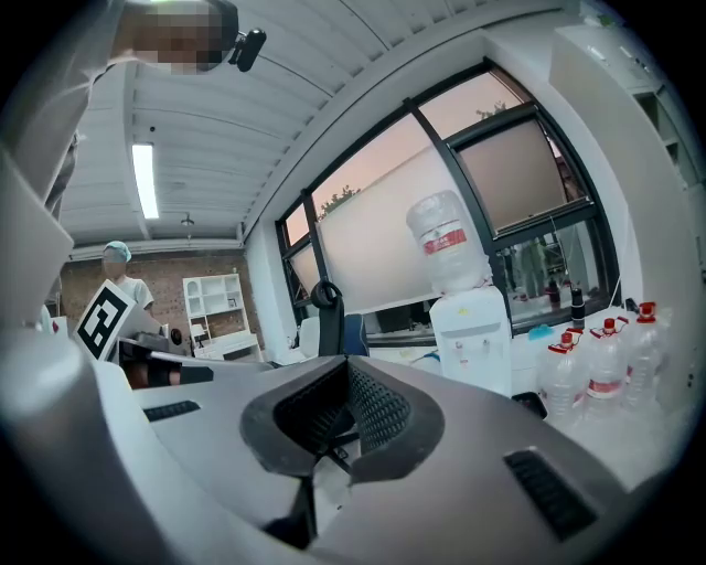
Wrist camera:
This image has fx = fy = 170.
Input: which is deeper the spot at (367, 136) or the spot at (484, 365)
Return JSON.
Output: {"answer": "spot at (367, 136)"}
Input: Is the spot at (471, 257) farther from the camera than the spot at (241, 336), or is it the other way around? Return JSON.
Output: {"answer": "spot at (241, 336)"}
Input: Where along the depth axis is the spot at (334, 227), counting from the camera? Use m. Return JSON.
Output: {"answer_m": 1.97}
